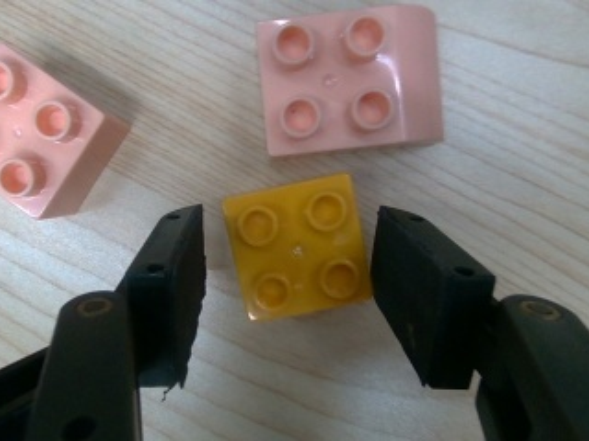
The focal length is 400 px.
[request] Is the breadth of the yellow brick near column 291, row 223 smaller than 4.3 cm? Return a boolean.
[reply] true
